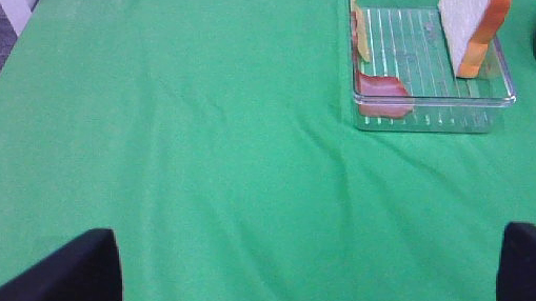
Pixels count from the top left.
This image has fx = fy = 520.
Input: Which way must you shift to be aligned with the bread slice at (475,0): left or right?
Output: right
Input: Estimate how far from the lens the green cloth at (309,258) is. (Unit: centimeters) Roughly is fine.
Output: 38 centimetres
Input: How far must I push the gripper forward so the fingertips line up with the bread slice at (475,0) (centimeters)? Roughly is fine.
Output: 37 centimetres
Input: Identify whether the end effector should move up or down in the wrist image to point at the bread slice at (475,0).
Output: up
